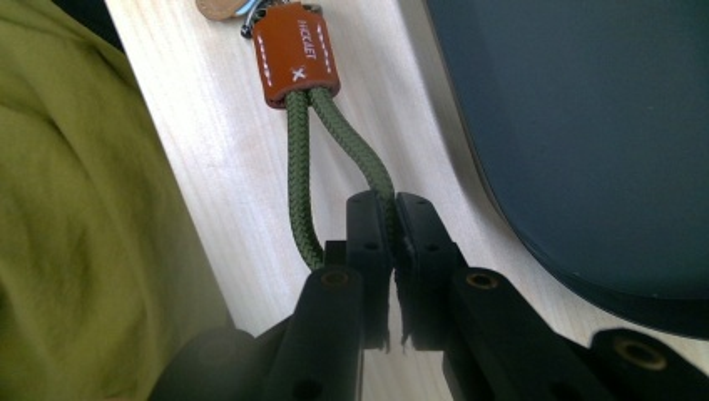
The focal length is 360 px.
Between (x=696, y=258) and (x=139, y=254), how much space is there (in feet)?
0.893

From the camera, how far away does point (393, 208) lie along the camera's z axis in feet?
0.358

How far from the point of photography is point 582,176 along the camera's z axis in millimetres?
138

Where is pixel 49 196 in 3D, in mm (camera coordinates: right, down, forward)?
(-180, -3, 214)

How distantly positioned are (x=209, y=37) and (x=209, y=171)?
5.9 cm

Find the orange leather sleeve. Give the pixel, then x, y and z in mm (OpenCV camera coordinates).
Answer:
(296,55), at (-18, -47, 117)

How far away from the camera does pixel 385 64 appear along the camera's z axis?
0.482ft

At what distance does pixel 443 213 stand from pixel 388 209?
53 millimetres

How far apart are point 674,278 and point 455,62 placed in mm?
117

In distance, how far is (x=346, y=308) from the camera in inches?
2.52

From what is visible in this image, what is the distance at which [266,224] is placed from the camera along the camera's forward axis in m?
0.169

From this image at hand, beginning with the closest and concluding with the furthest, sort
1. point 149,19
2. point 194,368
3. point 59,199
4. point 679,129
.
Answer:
point 194,368
point 679,129
point 149,19
point 59,199

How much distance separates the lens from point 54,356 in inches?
9.07

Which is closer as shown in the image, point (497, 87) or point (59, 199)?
point (497, 87)

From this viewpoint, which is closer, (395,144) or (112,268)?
(395,144)

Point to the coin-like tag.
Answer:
(223,9)

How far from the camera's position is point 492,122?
14.1 cm

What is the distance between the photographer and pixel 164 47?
163mm

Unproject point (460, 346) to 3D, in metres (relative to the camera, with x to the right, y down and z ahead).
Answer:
(0.022, 0.029, 0.072)
